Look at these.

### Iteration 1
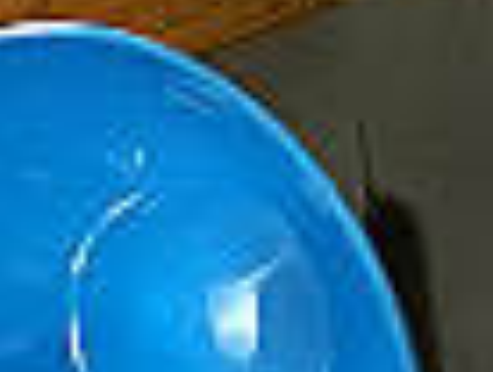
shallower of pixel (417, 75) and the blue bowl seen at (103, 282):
The blue bowl seen at (103, 282)

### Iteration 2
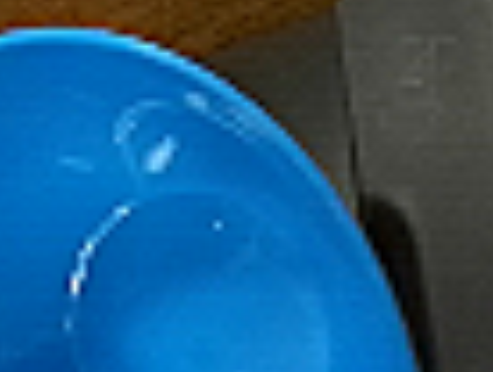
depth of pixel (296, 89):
58.3 centimetres

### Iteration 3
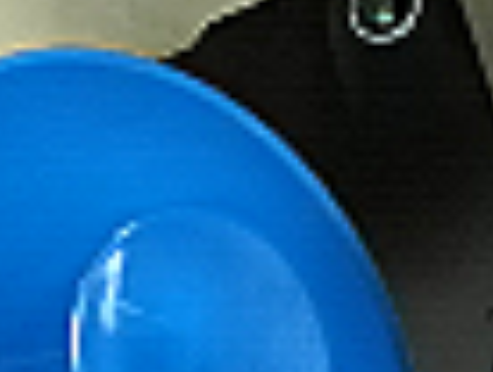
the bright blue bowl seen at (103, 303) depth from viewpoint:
20.9 centimetres
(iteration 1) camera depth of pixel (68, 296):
20.0 centimetres
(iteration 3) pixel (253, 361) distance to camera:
18.5 centimetres
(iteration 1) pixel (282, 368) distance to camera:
17.1 centimetres
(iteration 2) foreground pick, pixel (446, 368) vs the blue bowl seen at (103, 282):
The blue bowl seen at (103, 282)
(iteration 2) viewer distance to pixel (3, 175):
18.2 centimetres
